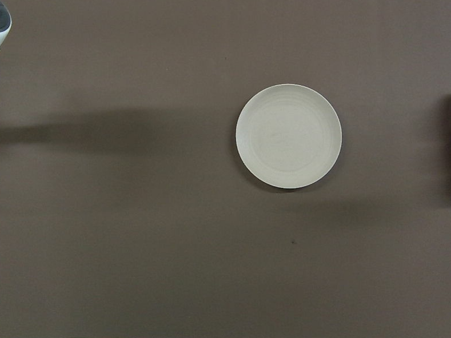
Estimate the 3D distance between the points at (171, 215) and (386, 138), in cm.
49.7
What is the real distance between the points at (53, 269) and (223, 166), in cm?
41.7
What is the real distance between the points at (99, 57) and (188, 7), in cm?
23.1
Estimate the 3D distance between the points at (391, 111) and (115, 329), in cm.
75.7
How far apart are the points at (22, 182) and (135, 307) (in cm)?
36.1
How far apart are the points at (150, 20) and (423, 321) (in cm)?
87.8
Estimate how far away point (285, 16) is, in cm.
88.9
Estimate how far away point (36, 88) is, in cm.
87.3
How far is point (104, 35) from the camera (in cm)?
88.7
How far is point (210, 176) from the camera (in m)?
0.850
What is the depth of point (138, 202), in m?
0.844
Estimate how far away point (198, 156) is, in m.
0.853
